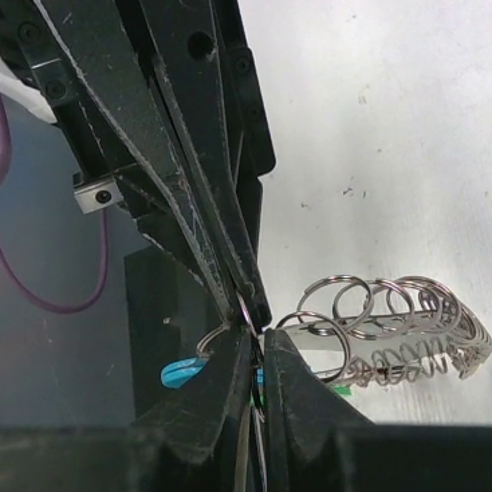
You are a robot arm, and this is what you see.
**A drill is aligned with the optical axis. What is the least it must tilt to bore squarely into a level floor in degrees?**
38 deg

